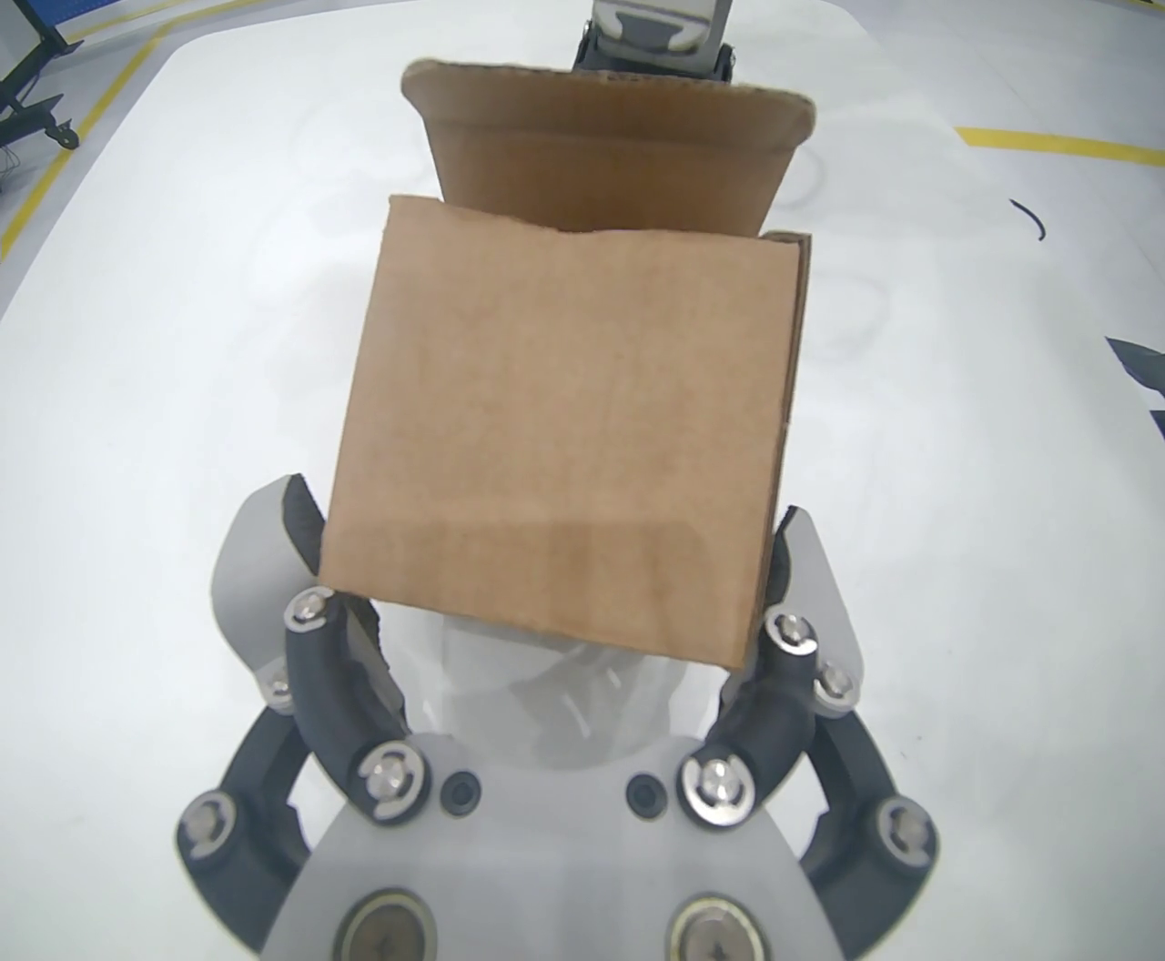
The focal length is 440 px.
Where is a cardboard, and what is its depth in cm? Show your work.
Location: (564, 429)
Edge pixels: (368, 313), (792, 386)
Size in pixels = √((792 − 368)² + (386 − 313)²) = 430 px
Physical size ≈ 8.6 cm
Depth = focal length × physical size ÷ size in pixels = 440 × 8.6 ÷ 430 = 8.8 cm
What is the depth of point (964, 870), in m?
0.11
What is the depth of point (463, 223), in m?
0.09
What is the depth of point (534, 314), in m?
0.09
